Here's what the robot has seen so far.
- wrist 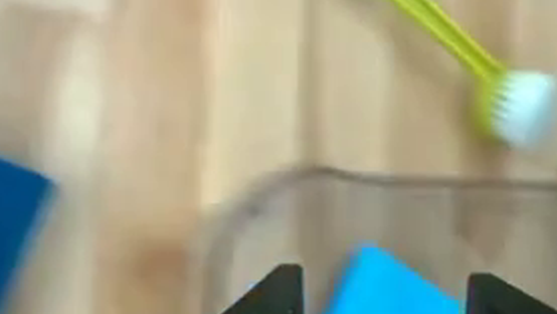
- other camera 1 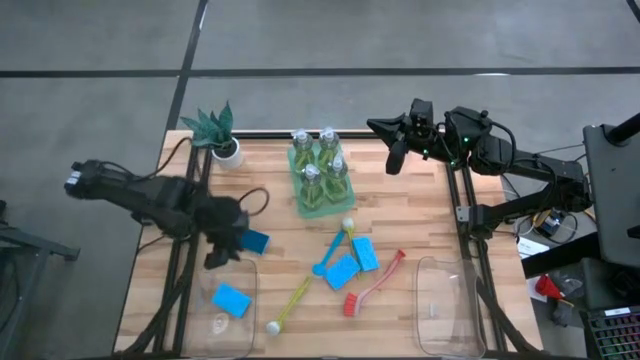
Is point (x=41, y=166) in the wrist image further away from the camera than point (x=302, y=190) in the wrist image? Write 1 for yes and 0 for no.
0
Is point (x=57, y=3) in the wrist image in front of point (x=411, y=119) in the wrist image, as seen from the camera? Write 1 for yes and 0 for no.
1
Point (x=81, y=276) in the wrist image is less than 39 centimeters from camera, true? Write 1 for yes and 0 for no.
1
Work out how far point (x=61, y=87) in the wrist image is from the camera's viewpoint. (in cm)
27.1 centimeters
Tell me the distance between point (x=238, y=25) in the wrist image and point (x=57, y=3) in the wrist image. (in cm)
7.6 centimeters
